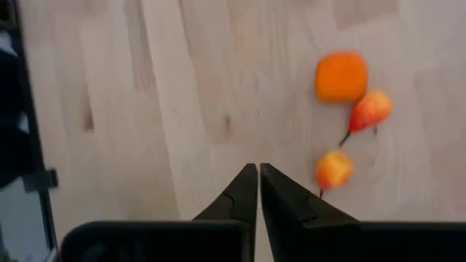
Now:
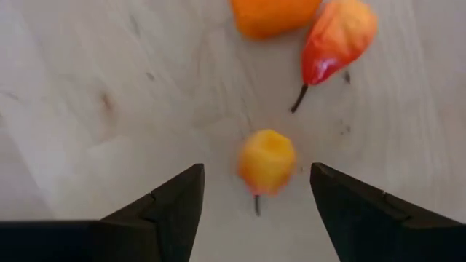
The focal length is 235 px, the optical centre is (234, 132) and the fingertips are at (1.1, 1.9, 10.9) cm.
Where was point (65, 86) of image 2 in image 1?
[206, 109]
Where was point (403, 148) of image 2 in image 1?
[408, 179]
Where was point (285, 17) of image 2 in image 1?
[344, 96]
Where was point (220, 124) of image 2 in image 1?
[295, 145]
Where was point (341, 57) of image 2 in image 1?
[372, 120]
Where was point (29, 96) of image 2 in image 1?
[183, 112]
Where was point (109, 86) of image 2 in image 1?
[232, 114]
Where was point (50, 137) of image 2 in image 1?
[187, 137]
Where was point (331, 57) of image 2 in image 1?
[366, 119]
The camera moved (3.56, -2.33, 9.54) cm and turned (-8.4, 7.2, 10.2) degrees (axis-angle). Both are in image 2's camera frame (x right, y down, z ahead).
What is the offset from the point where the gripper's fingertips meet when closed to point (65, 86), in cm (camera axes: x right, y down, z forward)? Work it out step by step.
Same point in image 1: (206, 109)
Lens distortion: small
With the camera's turn undone = (206, 109) rotated by (8.4, -7.2, -10.2) degrees = (167, 81)
Disparity in x = 167 − 65 = 102 px
Pixels from centre = 167 − 234 = -67 px
Depth = (focal length × move right − pixels from centre × move ahead) / disparity = (235 × 3.56 − (-67) × 9.54) / 102 = (836.6 − (-639.18)) / 102 = 1475.78 / 102 = 14.5 cm
Right of the camera = (x − centre x) × depth / focal length = (65 − 234) × 14.5 / 235 = -10.4 cm
Down from the camera = (y − centre y) × depth / focal length = (86 − 132) × 14.5 / 235 = -2.8 cm
From the fingertips = (right, down, depth) − fingertips = (-10.4, -2.8, 14.5) − (1.1, 1.9, 10.9) = (-11.5, -4.7, 3.6) cm
Would the fingertips close on that exact spot? no
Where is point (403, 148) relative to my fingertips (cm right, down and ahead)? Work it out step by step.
Same point in image 1: (408, 179)
Lens distortion: small
With the camera's turn undone = (408, 179) rotated by (8.4, -7.2, -10.2) degrees = (367, 116)
Disparity in x = 367 − 403 = -36 px
Pixels from centre = 367 − 234 = 133 px
Depth = (focal length × move right − pixels from centre × move ahead) / disparity = (235 × 3.56 − 133 × 9.54) / (-36) = (836.6 − 1268.82) / (-36) = -432.22 / (-36) = 12.0 cm
Right of the camera ≈ 8.8 cm
Down from the camera ≈ 0.8 cm
From the fingertips = (right, down, depth) − fingertips = (8.8, 0.8, 12.0) − (1.1, 1.9, 10.9) = (7.7, -1.1, 1.1) cm
Would the fingertips close on that exact spot? no
